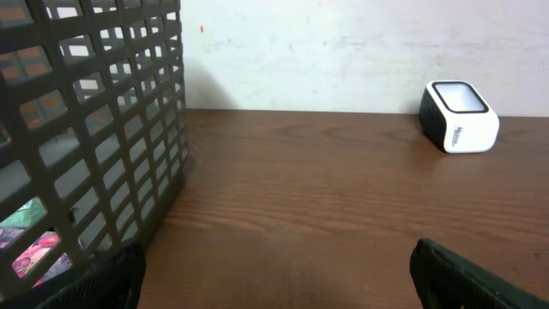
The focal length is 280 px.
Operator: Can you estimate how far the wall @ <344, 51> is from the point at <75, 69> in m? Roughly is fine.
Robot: 0.48 m
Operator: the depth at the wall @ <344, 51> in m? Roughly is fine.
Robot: 0.55 m
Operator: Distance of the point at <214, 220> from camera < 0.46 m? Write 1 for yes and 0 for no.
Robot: 1
